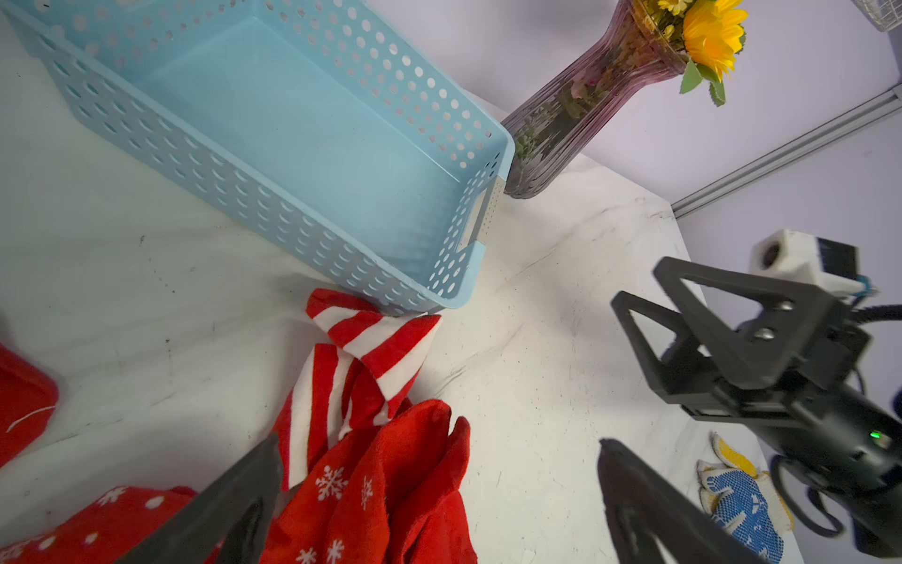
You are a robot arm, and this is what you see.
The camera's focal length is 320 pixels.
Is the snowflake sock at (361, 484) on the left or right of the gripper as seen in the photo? left
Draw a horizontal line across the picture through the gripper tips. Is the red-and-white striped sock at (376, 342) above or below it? above
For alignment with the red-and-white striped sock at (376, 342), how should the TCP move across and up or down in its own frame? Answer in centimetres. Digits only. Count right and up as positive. -4.7, -4.7
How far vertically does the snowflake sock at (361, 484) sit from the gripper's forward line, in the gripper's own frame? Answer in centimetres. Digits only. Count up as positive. -9.9
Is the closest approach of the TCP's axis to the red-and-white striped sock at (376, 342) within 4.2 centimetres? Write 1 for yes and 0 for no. 0
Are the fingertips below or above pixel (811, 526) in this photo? above
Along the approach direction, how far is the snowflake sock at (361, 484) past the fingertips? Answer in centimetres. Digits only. 5.3
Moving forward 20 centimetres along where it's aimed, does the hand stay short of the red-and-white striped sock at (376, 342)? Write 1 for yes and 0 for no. 0
